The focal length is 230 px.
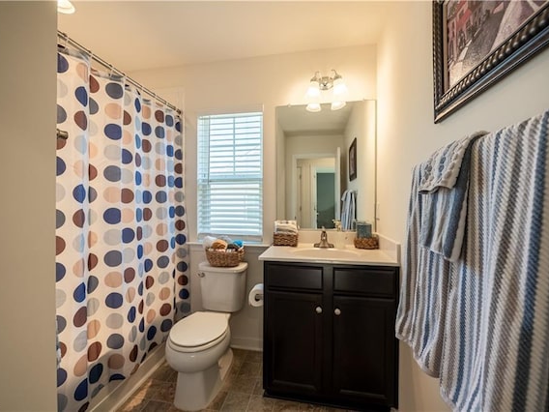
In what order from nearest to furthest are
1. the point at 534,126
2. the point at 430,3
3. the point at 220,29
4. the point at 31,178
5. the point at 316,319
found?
the point at 534,126
the point at 31,178
the point at 430,3
the point at 316,319
the point at 220,29

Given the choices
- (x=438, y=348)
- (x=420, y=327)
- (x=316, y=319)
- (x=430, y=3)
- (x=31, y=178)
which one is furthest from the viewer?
(x=316, y=319)

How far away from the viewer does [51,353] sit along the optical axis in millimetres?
580

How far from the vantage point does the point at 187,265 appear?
2073 mm

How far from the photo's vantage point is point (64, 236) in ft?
3.58

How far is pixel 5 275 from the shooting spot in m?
0.49

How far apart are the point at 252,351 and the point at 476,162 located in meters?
2.08

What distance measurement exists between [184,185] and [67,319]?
4.15 feet

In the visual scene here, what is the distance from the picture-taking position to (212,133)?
2084 mm

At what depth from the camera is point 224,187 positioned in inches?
82.0

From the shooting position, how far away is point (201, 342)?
1.38 metres

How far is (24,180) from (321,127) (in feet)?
5.99

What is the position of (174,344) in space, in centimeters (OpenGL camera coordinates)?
(-61, -84, -139)

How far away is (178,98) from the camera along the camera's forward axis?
2115 mm

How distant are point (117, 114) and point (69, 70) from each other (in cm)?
30

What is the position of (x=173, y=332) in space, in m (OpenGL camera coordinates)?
(-0.65, -0.81, -1.47)

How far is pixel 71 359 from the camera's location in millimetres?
1105

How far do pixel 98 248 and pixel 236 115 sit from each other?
4.76ft

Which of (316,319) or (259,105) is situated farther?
(259,105)

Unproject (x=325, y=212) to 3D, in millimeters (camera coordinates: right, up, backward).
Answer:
(431, -54, -1970)

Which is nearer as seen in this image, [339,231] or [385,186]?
[385,186]

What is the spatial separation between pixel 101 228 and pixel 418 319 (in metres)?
1.57

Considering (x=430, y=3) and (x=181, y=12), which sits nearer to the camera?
(x=430, y=3)
